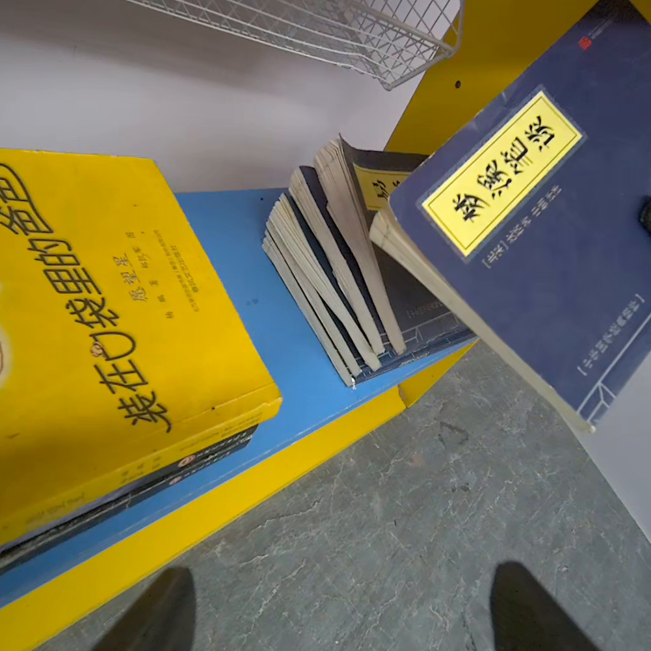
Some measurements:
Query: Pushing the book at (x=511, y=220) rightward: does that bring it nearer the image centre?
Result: no
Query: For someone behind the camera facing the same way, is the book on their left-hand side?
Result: no
